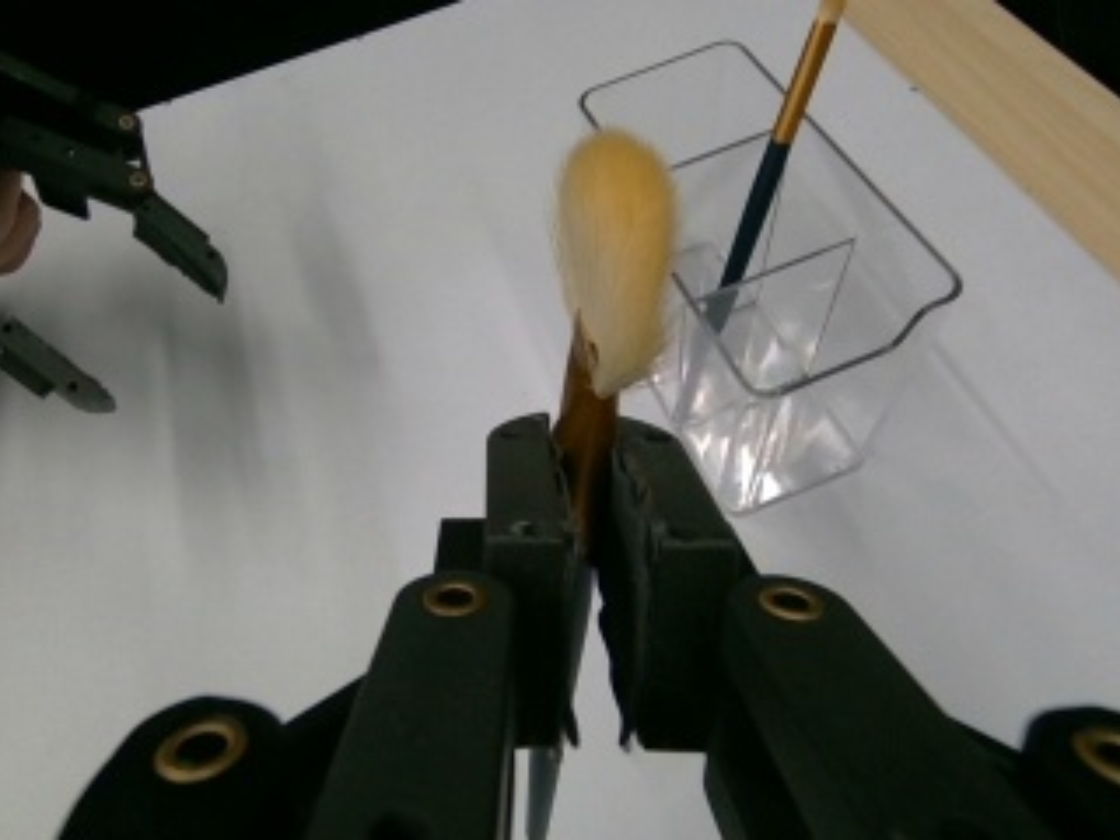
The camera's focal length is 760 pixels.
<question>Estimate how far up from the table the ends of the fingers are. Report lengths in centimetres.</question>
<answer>17.6</answer>
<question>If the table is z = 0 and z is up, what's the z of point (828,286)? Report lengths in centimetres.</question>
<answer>6.5</answer>
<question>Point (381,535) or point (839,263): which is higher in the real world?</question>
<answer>point (839,263)</answer>
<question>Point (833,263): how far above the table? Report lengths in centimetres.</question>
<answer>7.5</answer>
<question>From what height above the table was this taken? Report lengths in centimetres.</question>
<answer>27.7</answer>
